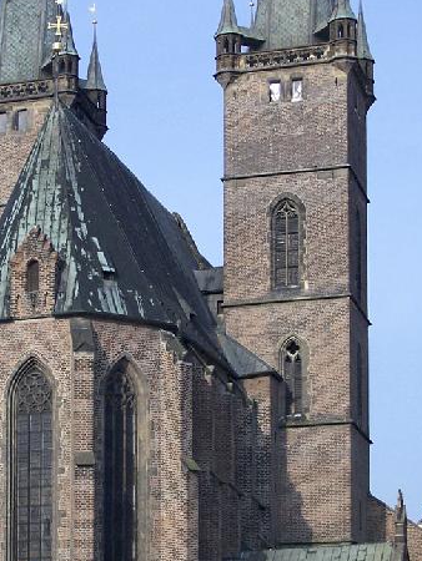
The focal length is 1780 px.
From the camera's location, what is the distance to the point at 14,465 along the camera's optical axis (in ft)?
167

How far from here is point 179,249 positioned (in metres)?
67.3

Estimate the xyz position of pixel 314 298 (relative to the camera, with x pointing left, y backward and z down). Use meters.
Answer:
(-3.71, -64.35, 0.65)

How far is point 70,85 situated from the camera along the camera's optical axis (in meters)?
69.0

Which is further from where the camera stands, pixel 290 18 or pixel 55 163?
pixel 290 18

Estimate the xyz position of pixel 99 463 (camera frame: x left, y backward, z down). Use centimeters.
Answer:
(315, -5017, 516)

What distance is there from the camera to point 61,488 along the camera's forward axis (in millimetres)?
49905

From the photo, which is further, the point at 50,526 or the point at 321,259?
the point at 321,259

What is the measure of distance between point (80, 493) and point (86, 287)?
6.22 metres

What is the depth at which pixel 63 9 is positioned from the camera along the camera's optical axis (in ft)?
229

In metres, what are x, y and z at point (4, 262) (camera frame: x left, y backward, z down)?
(6.16, -53.17, -0.54)

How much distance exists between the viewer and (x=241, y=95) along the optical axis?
218ft

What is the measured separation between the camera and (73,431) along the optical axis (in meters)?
49.9

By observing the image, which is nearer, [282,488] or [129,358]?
[129,358]

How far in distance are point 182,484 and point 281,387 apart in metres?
13.4

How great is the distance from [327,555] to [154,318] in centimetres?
1030

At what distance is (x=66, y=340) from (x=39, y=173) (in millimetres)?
6480

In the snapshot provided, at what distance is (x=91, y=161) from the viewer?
57.2 m

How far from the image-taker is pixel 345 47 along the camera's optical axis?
6527 cm

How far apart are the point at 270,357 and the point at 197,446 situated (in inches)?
428

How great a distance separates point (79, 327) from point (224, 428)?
8.60m
